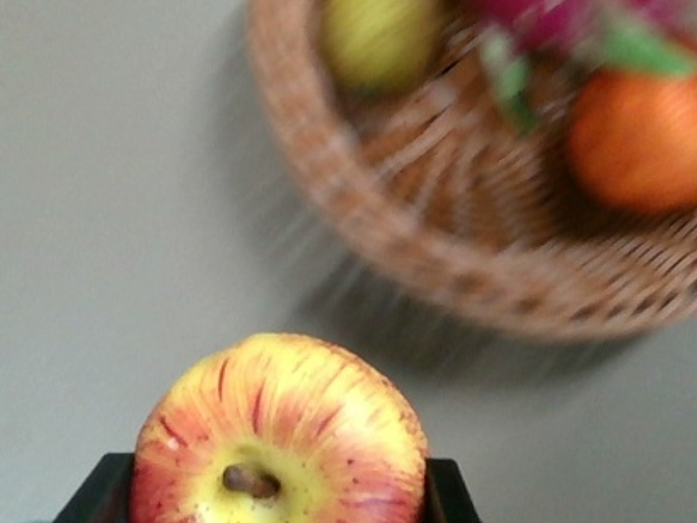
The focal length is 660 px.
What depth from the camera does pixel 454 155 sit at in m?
0.307

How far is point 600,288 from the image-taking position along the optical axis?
25.3 centimetres

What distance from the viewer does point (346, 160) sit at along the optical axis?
23.9cm

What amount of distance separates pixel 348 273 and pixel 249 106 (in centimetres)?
9.0

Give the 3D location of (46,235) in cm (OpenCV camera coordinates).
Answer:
(-13.2, -1.1, 28.3)

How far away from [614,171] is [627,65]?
0.053 metres

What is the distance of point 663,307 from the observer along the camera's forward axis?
25.0cm

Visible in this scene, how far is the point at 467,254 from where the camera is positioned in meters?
0.241

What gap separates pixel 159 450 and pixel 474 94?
23.1 cm

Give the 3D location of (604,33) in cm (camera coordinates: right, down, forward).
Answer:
(8.8, -7.9, 22.9)

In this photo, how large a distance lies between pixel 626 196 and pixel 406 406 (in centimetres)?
17.1

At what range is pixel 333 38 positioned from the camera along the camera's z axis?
25.3 cm

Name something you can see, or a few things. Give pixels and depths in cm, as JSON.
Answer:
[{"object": "apple", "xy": [280, 491], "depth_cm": 13.7}]

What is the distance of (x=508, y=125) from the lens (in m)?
0.311

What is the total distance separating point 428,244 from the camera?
237 mm

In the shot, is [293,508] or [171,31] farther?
[171,31]

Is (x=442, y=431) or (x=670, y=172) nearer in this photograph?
(x=670, y=172)
